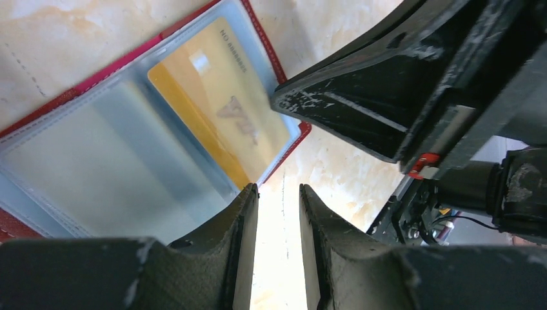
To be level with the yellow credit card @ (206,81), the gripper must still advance 42 millimeters.
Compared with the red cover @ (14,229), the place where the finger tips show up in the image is higher.
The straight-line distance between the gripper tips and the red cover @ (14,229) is 113 millimeters.
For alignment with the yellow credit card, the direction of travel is left.
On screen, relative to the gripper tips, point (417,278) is lower.
